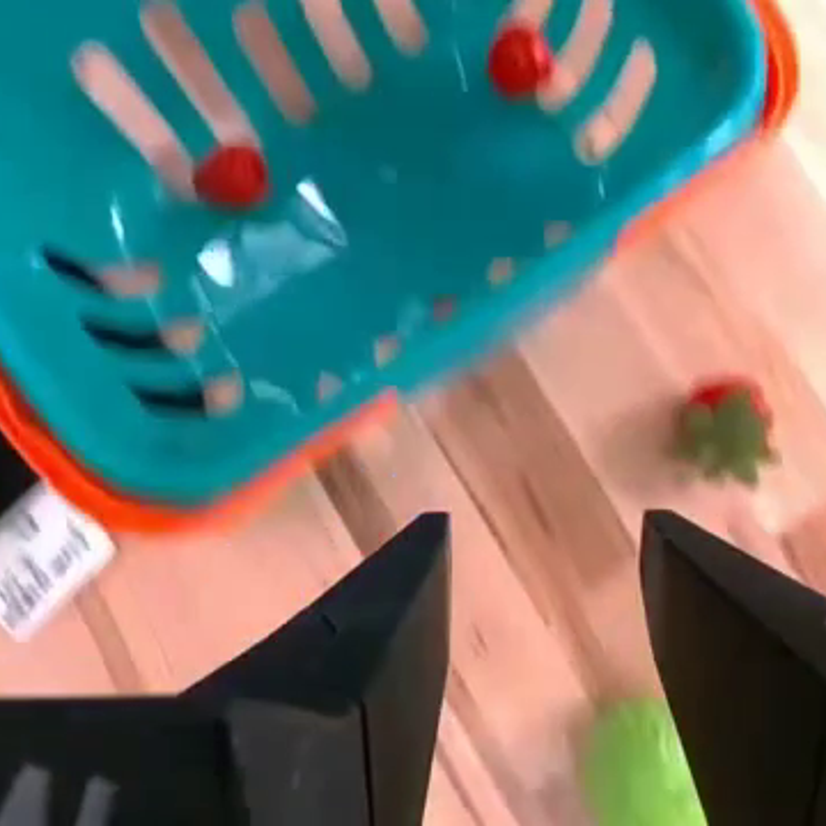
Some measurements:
Q1. If this photo were rotated 180 degrees, which side would the red strawberry at pixel <723, 443> be on, right or left?
A1. left

Q2. If I add a logo on one half, which half makes it overlap the part of the basket at pixel <182, 333>, left or right?
A2. left

Q3. Suppose the lens faces south horizontally: is the red strawberry at pixel <723, 443> more to the west or east of the image centre?
A3. west

